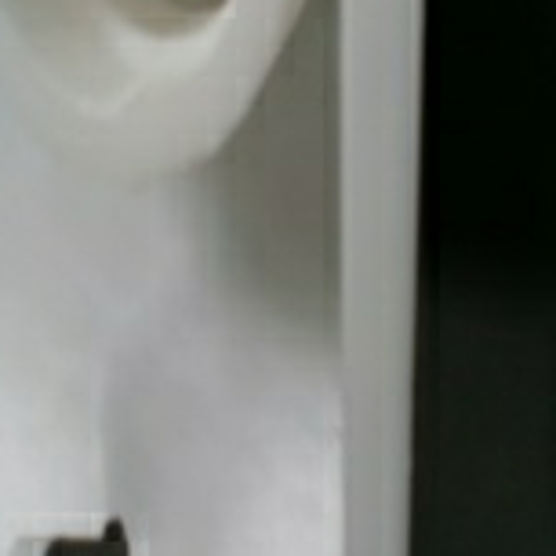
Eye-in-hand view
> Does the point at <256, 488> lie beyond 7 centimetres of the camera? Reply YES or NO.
YES
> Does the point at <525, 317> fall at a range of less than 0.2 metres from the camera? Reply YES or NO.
YES
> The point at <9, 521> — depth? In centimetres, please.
10.1 centimetres
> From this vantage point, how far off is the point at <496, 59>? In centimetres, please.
7.3 centimetres
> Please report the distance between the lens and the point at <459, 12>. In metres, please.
0.073 metres
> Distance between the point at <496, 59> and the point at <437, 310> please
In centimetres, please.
2.1 centimetres
